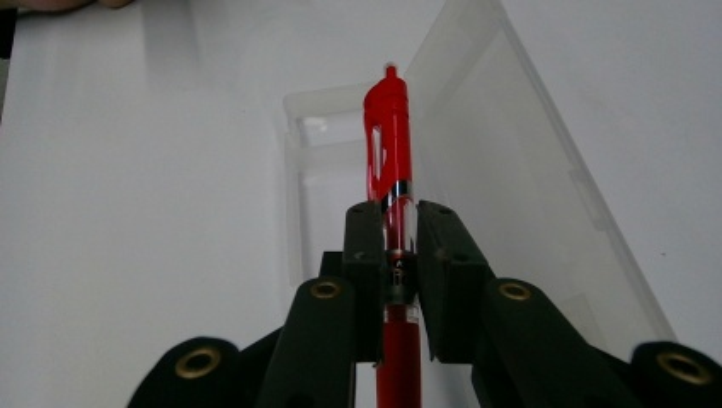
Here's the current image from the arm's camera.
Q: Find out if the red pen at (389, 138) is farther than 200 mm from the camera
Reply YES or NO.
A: NO
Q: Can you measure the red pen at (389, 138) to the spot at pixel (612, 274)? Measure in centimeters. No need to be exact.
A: 14 cm
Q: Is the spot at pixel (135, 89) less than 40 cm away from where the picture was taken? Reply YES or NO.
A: YES
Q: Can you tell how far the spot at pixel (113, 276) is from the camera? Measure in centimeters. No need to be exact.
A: 20 cm
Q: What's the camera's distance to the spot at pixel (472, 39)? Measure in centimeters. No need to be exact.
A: 26 cm
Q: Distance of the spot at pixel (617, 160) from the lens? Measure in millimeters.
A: 206 mm
